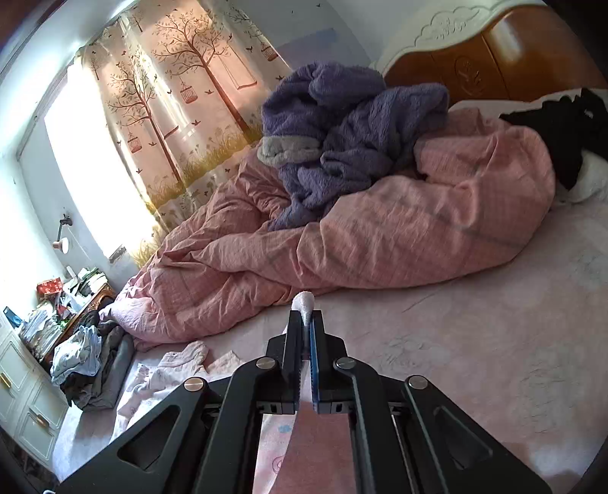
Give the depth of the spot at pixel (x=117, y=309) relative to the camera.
~56.8cm
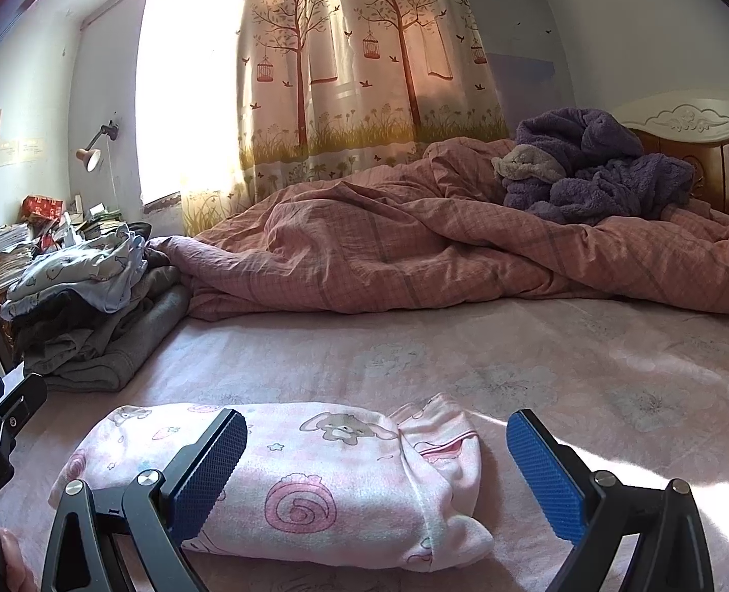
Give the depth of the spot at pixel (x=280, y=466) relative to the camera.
~12.0cm
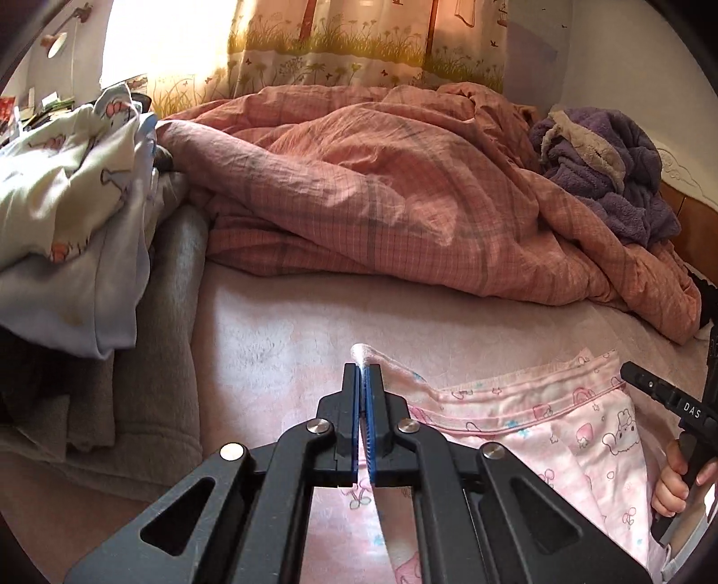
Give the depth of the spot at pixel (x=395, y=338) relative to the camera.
~22.9cm
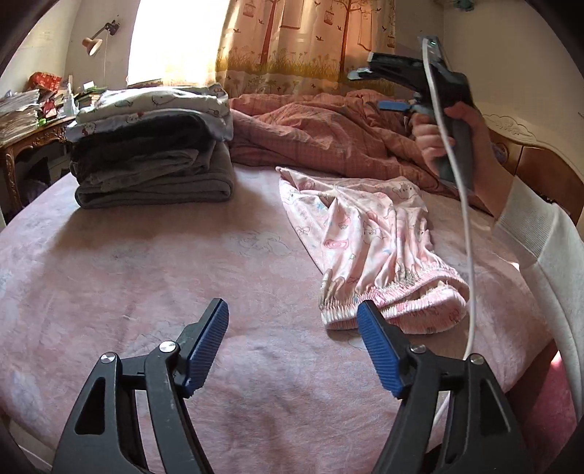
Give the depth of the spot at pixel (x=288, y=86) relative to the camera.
~111.3cm
